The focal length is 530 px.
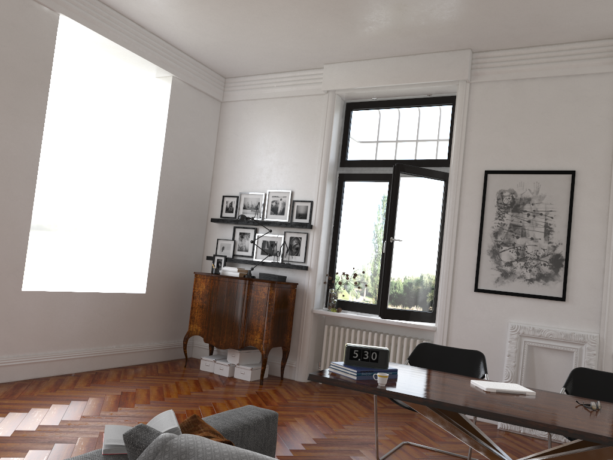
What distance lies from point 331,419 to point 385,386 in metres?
2.16

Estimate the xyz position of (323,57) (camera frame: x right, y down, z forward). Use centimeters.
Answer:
(21, -226, 652)

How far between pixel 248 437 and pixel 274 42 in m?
5.01

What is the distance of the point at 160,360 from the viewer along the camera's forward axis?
689 centimetres

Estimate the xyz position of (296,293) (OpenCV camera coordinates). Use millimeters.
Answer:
(-131, 646, 6651)

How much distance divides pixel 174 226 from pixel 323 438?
368 cm

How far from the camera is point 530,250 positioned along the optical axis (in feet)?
18.0

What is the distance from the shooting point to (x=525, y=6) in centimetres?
490

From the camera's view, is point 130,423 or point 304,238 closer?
point 130,423

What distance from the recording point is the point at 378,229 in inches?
260

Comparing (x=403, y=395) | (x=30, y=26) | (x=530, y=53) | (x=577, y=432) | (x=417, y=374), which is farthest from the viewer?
(x=530, y=53)

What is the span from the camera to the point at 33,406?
4419 mm

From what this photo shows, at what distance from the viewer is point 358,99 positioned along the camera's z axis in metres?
6.89

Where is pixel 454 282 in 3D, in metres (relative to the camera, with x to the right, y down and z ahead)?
(1.63, 0.45, 5.83)

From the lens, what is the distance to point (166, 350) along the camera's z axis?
6.98 metres

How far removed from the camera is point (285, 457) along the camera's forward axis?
3.86 metres

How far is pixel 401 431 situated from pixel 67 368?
3539mm

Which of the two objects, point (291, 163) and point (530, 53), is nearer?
point (530, 53)

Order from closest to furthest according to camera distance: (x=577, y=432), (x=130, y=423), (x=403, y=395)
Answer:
(x=577, y=432) < (x=403, y=395) < (x=130, y=423)

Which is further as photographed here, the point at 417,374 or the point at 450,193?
the point at 450,193

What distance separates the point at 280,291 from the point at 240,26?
3.05 m

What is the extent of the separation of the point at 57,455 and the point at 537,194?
16.0 feet

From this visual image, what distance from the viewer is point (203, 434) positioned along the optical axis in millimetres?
1952
